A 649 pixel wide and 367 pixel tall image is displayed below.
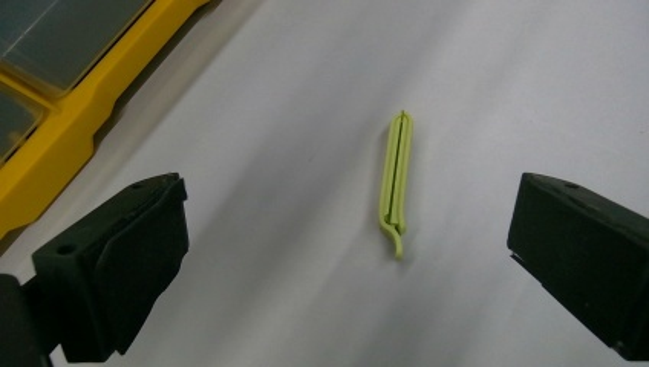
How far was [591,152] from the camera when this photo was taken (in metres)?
0.145

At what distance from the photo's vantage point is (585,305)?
0.067m

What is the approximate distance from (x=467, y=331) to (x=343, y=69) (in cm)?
14.0

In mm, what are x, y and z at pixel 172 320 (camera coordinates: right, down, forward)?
(-70, 63, 152)

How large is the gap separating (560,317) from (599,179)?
2.40 inches

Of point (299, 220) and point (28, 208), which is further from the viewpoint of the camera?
point (28, 208)

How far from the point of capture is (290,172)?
16.8 cm

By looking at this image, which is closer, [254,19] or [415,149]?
[415,149]

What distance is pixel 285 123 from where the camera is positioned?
178 millimetres

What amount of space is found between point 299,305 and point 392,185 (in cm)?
6.6

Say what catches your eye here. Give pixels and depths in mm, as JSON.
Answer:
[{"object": "green clip", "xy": [397, 182], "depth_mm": 146}]

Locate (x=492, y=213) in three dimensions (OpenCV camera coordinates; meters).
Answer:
(0.073, 0.013, 0.144)

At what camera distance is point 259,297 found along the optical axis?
0.149m

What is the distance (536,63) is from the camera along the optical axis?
0.164 meters

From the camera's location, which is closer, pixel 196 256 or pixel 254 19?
pixel 196 256

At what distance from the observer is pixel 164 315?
154mm

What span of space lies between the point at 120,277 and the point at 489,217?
0.446ft

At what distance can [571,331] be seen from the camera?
4.89 inches
